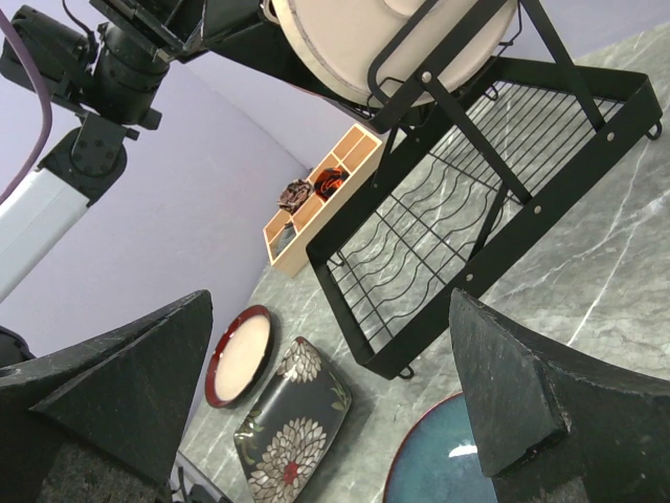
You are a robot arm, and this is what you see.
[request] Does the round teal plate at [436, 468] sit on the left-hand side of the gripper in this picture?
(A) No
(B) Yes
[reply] A
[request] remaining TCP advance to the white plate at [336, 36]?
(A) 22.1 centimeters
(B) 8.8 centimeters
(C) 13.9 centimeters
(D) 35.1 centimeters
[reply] A
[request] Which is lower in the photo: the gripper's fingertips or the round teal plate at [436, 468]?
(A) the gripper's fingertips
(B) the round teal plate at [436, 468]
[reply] B
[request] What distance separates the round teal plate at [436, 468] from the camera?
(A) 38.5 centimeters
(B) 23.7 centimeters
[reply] A
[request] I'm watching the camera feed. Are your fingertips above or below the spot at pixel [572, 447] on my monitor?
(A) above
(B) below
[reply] A
